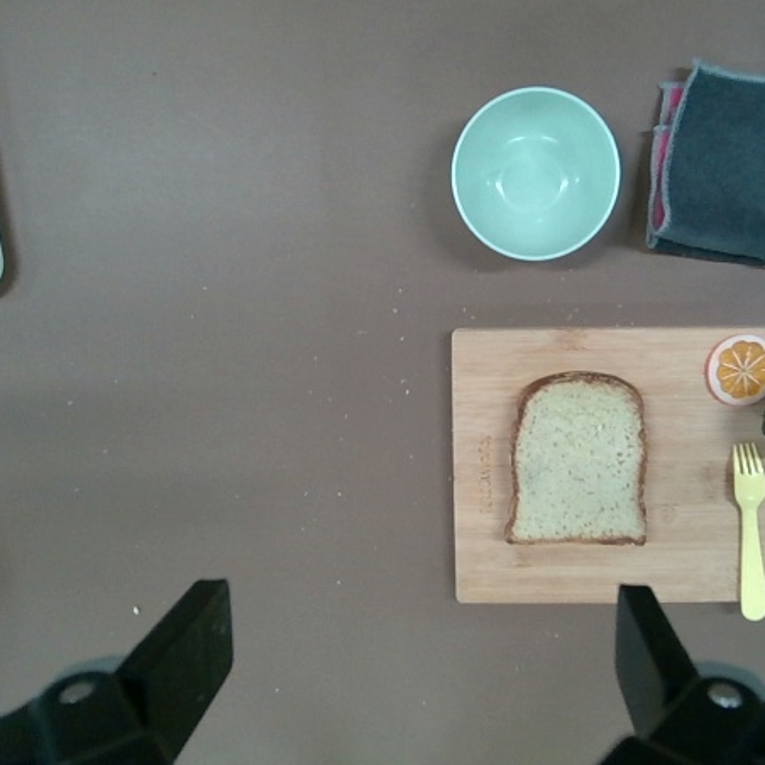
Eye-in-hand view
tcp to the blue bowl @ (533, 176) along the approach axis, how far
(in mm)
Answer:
362 mm
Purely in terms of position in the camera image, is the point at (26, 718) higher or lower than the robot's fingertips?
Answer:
lower
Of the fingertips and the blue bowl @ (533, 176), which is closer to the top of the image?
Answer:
the blue bowl @ (533, 176)
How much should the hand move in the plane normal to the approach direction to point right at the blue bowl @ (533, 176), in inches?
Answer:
2.4 in right and 6.4 in up
